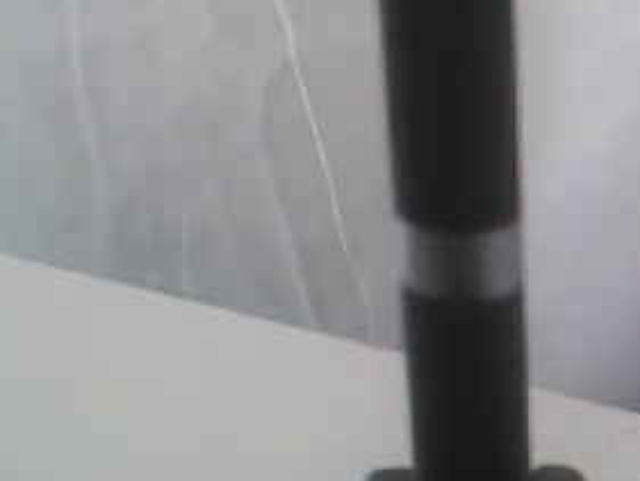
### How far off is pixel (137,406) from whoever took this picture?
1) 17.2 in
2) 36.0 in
1

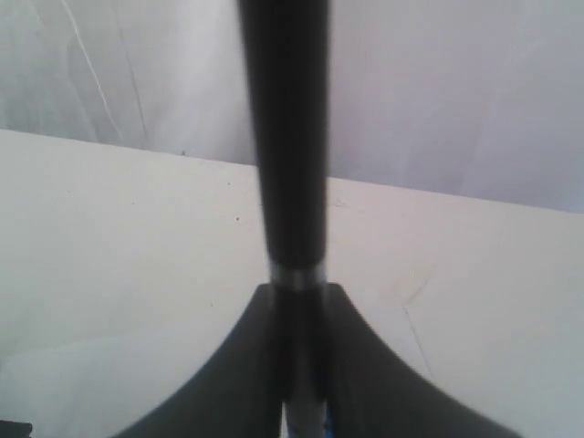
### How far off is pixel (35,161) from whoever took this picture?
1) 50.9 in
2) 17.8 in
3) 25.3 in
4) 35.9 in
2

